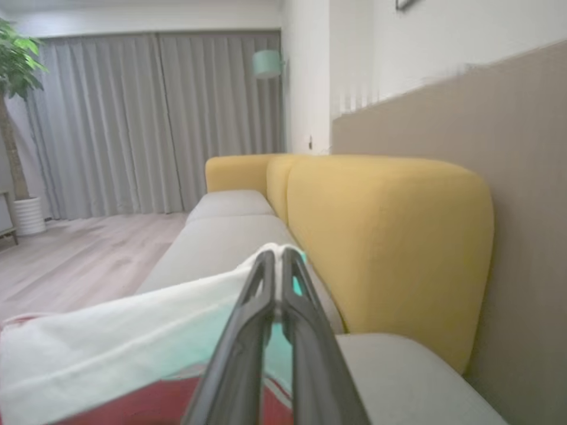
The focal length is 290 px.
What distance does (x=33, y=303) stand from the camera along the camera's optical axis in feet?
4.720

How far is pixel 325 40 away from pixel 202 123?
2142 millimetres

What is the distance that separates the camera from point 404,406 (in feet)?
1.249

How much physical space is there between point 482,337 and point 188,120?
11.860 feet

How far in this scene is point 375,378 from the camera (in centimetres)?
43.4

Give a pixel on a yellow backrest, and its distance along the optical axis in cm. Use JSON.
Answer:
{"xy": [387, 235], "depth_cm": 61.5}

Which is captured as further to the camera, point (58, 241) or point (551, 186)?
point (58, 241)

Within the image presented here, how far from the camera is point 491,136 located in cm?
67.9

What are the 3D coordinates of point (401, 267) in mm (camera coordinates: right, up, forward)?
(253, -118, 625)

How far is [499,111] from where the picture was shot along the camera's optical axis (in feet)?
2.157

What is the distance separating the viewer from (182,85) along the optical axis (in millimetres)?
3512

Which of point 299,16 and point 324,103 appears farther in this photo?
point 299,16

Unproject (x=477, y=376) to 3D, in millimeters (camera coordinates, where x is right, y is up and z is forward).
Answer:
(495, -419, 710)

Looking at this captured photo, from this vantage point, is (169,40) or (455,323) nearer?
(455,323)

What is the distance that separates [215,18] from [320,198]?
11.027ft

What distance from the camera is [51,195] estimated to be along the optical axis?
3.478 meters

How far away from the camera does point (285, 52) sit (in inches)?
132.77

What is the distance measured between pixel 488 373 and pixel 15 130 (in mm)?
4186
